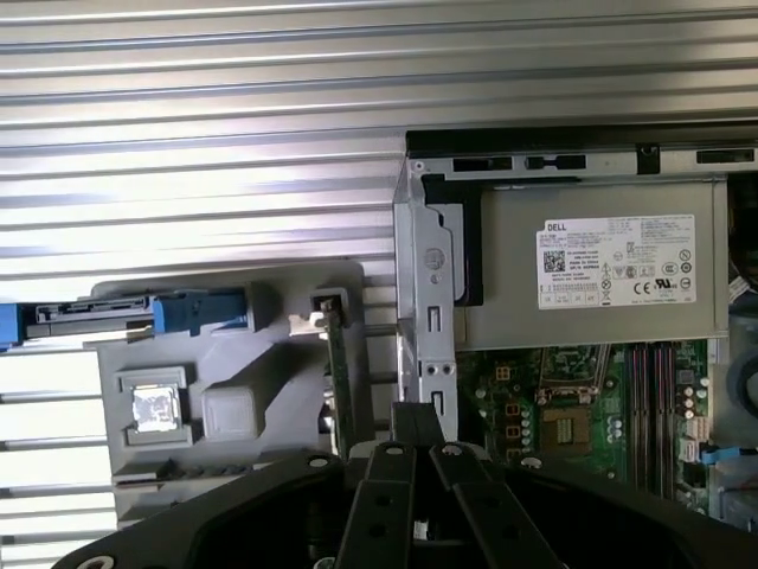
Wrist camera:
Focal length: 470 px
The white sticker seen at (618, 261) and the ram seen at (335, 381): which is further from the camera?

The ram

